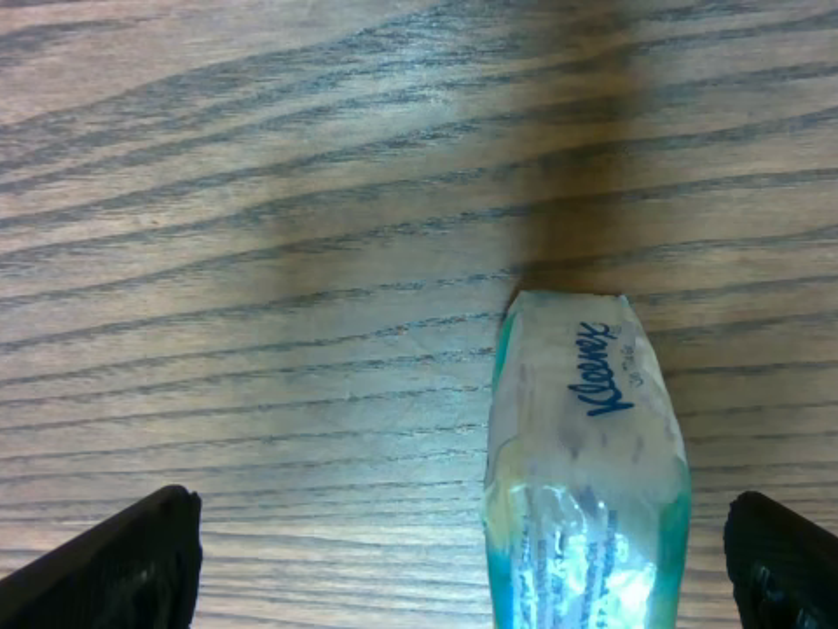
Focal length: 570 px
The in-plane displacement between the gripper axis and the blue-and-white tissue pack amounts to fifteen millimetres to the right and twenty-two millimetres up.
